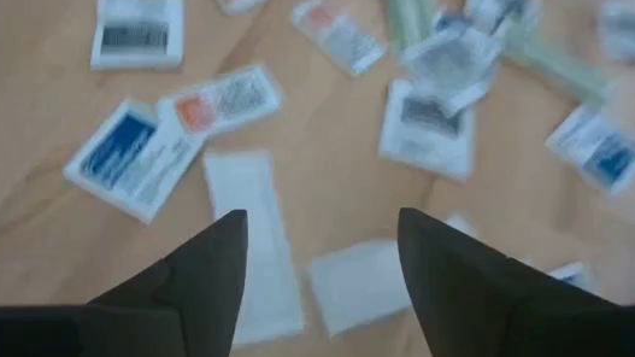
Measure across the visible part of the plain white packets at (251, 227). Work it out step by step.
True span ≈ 9.1 cm
Opposite edges: (239, 152), (270, 340)
Apparent span = √((270 − 239)² + (340 − 152)²) = 191 px
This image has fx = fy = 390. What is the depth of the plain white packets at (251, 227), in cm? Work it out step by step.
Depth = focal length × true span / apparent span = 390 × 9.1 / 191 = 18.6 cm
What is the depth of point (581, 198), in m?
0.225
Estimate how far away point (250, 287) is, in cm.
17.6
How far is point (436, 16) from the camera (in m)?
0.272
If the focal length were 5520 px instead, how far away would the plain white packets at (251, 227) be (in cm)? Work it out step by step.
Depth = focal length × true span / apparent span = 5520 × 9.1 / 191 = 263.0 cm
